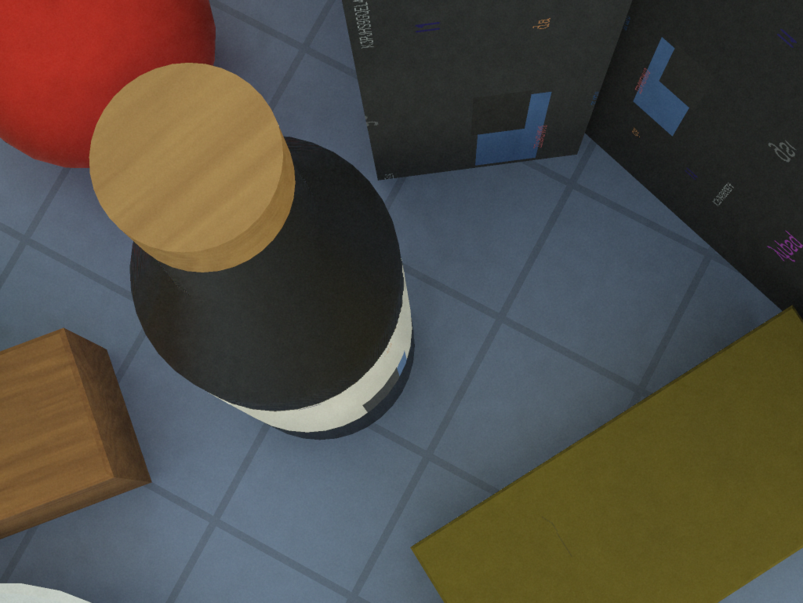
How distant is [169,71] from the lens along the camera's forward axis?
0.700 ft

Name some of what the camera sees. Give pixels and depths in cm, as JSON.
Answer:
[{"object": "bottle", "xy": [254, 253], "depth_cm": 22.5}]

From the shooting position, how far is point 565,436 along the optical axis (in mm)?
432

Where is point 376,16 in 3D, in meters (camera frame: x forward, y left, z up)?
(0.303, 0.006, 0.063)

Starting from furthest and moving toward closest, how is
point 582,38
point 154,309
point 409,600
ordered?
point 409,600 → point 582,38 → point 154,309

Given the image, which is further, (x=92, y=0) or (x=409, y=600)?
(x=409, y=600)

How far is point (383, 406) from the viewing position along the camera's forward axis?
413 millimetres

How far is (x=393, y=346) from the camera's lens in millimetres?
337

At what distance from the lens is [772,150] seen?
0.339 m

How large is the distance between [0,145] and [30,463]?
4.83 inches

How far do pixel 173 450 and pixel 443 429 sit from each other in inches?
3.38

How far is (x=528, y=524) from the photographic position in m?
0.388

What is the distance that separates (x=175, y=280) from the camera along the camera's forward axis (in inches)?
9.83

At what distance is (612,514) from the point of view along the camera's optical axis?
1.272ft

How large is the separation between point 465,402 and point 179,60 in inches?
5.40

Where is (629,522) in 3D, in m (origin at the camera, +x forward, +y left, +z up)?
(0.387, -0.064, -0.062)

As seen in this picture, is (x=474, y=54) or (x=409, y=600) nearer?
(x=474, y=54)

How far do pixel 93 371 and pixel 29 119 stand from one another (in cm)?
7.6
